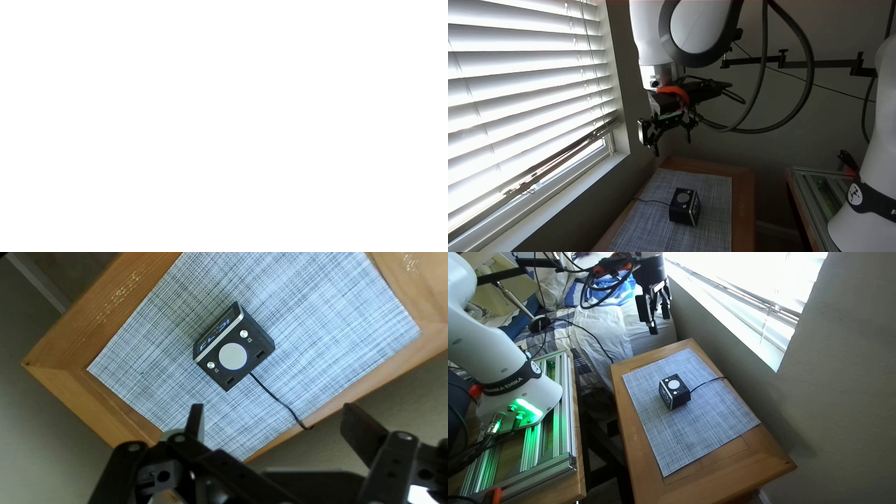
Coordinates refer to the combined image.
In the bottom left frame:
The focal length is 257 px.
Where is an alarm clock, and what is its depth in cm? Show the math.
Position in the image: (224, 357)
Opposite edges: (205, 372), (257, 323)
Size in the image = sqrt((257 - 205)^2 + (372 - 323)^2) = 71 px
True size: about 10.0 cm
Distance = focal length * true size / size in the image = 257 * 10.0 / 71 = 36.2 cm
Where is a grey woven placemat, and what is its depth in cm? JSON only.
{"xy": [150, 350], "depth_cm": 43.0}
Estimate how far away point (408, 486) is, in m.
0.079
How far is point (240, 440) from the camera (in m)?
0.492
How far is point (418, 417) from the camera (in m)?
0.370
